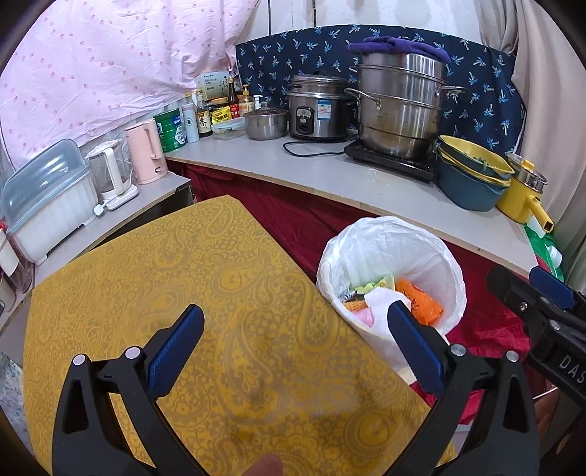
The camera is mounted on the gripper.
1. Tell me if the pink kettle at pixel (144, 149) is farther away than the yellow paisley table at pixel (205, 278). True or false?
true
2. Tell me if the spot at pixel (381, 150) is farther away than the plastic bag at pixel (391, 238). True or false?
true
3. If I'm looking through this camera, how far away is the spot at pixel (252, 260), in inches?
15.0
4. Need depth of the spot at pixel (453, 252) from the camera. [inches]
15.6
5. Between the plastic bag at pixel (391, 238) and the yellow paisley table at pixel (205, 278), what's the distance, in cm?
36.0
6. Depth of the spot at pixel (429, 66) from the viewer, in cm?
36.6
